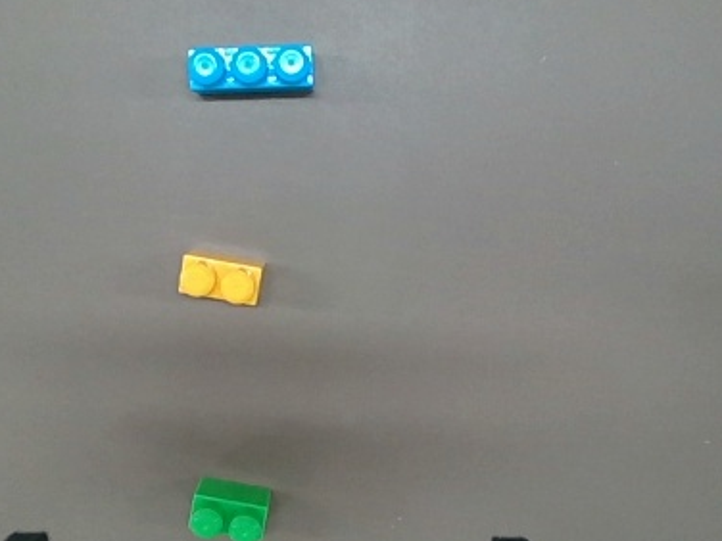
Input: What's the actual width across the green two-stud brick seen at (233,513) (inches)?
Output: It measures about 2.4 in.
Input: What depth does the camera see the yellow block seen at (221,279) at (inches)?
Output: It's 22.8 in away.
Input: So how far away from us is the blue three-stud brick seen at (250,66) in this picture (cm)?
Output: 55.3 cm, roughly.
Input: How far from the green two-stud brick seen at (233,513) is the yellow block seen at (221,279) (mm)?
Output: Straight line: 196 mm.
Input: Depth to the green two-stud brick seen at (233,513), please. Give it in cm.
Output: It's 61.2 cm away.
